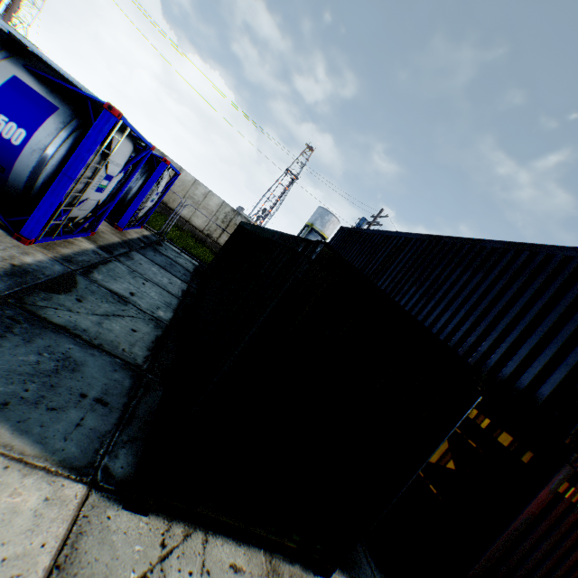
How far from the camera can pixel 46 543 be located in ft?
6.87

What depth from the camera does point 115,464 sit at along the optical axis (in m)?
2.92

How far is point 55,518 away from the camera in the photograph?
2.24 meters

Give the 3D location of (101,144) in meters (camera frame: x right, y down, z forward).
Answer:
(-3.73, -2.87, 5.75)

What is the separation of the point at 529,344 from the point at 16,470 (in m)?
6.67

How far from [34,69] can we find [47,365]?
5.32 metres

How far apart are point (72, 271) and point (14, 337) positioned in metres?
2.60

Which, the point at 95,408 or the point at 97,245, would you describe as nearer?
the point at 95,408

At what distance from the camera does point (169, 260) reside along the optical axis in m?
11.3

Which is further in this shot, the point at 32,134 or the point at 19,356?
the point at 32,134

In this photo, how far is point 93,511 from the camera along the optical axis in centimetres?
245

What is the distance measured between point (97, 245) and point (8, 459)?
6.53 metres

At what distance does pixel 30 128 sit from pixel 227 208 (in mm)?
17196

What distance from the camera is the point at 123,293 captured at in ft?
20.6

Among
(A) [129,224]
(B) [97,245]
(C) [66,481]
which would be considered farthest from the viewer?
(A) [129,224]

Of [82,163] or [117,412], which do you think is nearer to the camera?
[117,412]

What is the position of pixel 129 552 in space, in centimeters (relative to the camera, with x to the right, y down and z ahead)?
(-131, 216, 238)

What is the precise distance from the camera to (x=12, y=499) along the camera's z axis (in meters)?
2.17

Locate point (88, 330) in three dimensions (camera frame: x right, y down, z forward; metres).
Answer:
(-3.08, 0.65, 4.45)

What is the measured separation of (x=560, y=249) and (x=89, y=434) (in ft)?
25.3

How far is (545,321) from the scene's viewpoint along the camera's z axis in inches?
189

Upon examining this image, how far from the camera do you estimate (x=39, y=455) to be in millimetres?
2545

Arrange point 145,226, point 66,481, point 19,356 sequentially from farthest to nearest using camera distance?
point 145,226
point 19,356
point 66,481
